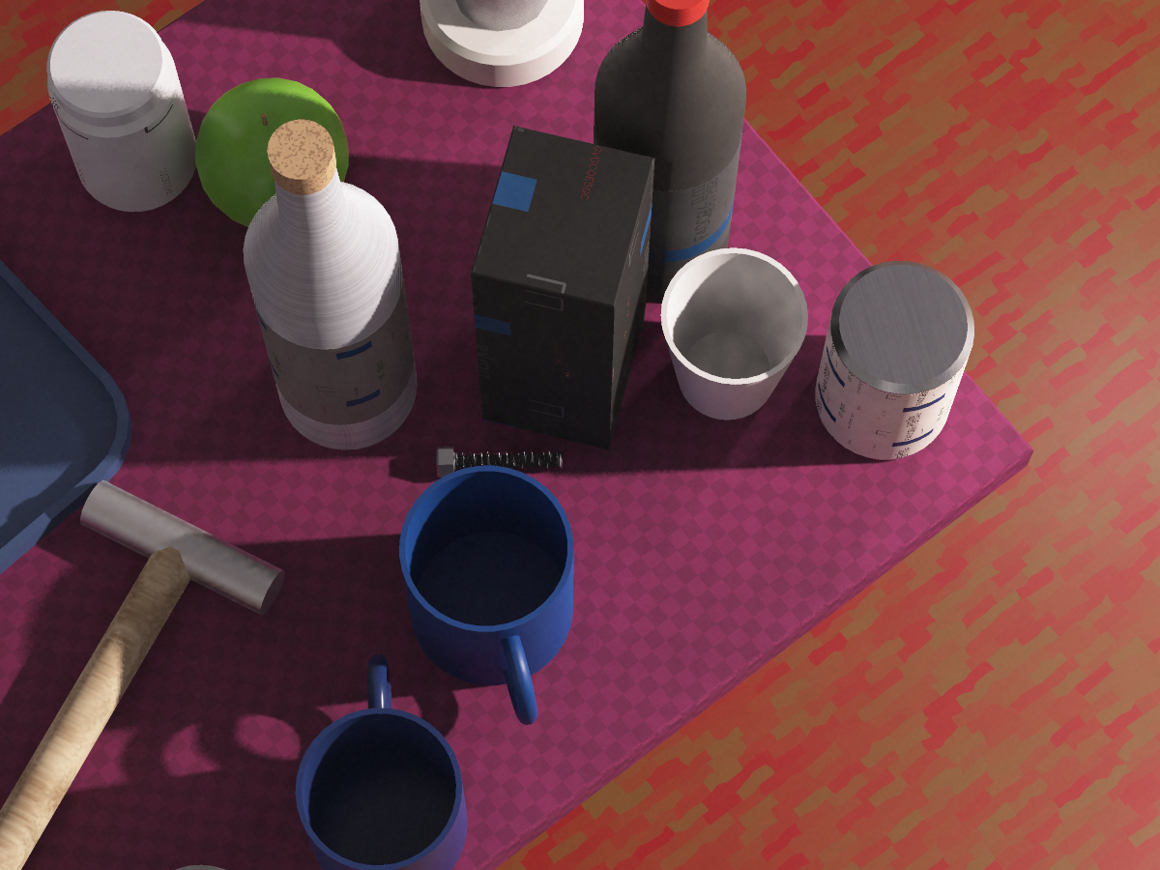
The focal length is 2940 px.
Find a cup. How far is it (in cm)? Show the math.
Pixel: (732, 330)
Endpoints: (715, 251), (761, 406)
Size in pixels = √((761 − 715)² + (406 − 251)²) = 162 px
Real size ≈ 9.0 cm
Depth = focal length × real size / size in pixels = 2940 × 9.0 / 162 = 163.3 cm
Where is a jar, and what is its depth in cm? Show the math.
Pixel: (122, 110)
Endpoints: (62, 133), (181, 88)
Size in pixels = √((181 − 62)² + (133 − 88)²) = 127 px
Real size ≈ 6.7 cm
Depth = focal length × real size / size in pixels = 2940 × 6.7 / 127 = 155.1 cm
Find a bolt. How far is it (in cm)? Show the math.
Pixel: (504, 459)
Endpoints: (437, 461), (561, 461)
Size in pixels = 561 − 437 = 124 px
Real size ≈ 6.7 cm
Depth = focal length × real size / size in pixels = 2940 × 6.7 / 124 = 158.9 cm
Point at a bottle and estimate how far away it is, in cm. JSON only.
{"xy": [678, 125], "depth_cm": 144.0}
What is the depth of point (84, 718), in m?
1.526
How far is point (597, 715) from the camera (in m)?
1.553
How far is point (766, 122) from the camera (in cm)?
265.2
